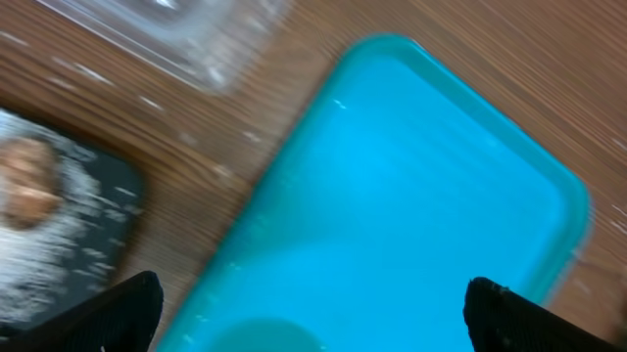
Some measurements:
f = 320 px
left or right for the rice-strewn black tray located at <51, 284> left
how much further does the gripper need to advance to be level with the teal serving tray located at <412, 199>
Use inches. 7.4
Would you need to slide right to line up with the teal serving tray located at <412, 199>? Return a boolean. true
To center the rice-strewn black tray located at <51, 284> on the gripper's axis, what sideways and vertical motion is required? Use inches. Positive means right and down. [-7.8, 4.2]
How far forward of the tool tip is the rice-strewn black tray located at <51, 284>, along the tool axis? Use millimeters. 107
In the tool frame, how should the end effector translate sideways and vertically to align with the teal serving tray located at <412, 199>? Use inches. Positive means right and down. [3.7, 3.1]
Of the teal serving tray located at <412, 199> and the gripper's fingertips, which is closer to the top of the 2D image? the teal serving tray located at <412, 199>
